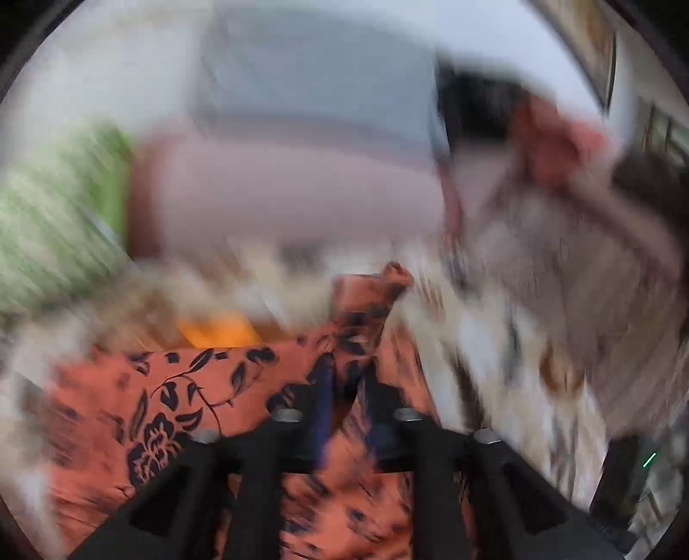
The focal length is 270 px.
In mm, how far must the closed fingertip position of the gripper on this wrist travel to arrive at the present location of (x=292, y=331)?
242

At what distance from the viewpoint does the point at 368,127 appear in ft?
1.67

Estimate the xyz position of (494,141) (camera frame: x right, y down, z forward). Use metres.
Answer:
(0.449, -0.461, 0.591)

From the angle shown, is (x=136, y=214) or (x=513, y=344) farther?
(x=513, y=344)

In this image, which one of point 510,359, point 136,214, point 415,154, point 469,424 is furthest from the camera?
point 415,154

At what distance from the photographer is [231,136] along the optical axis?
428 mm

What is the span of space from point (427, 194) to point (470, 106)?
0.34 m

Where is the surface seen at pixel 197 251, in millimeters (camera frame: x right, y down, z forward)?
(-257, -79, 413)

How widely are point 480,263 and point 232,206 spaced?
1.946ft

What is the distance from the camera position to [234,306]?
1.206 ft

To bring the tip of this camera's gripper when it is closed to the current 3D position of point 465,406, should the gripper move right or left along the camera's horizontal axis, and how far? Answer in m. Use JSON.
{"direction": "right", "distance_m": 0.174}

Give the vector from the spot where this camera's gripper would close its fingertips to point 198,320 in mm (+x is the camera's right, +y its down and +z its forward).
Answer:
(-202, -1, 200)

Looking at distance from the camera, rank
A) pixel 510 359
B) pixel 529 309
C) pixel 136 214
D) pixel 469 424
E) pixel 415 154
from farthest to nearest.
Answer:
pixel 415 154 → pixel 529 309 → pixel 510 359 → pixel 136 214 → pixel 469 424

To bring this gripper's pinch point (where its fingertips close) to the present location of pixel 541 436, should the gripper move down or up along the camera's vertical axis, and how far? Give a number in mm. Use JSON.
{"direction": "down", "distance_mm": 187}

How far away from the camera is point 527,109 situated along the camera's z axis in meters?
0.45

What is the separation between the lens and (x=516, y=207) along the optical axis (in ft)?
1.99

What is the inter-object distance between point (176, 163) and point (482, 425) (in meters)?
0.65

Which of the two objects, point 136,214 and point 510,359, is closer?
point 136,214

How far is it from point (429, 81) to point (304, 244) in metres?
0.56

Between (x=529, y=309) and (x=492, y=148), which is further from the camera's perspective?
(x=492, y=148)

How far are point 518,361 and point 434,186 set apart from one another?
45.9cm

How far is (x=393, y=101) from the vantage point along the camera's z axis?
49.6 cm

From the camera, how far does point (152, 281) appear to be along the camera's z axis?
1.175ft

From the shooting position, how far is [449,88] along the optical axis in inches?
20.83

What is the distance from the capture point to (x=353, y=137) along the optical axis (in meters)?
0.51

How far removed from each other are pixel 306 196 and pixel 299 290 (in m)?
0.18

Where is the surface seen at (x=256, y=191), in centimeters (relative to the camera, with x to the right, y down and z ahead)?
(-15.1, -18.2, 42.0)
